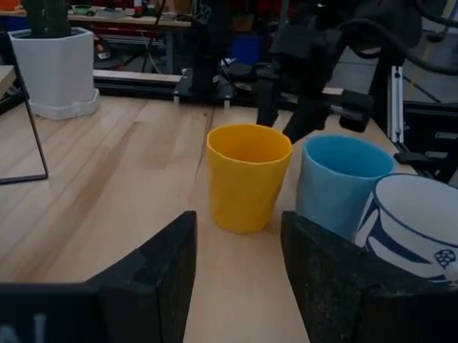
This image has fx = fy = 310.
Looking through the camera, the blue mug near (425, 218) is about 24.9 centimetres away.
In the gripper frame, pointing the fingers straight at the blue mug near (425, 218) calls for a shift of 15.9 centimetres to the right and 6.3 centimetres down.
